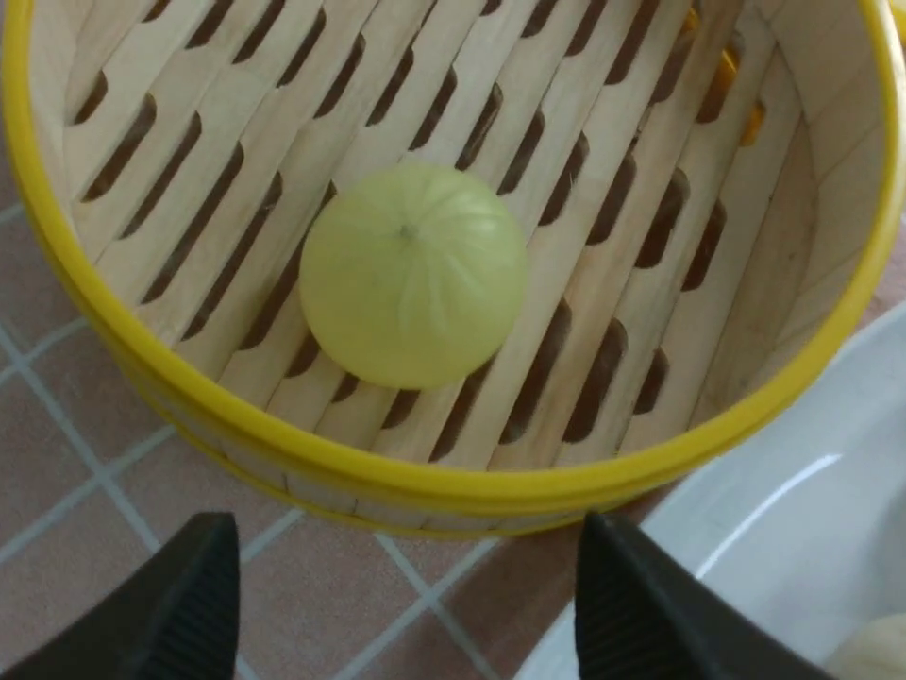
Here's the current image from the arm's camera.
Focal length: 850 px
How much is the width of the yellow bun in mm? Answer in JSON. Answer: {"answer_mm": 58}
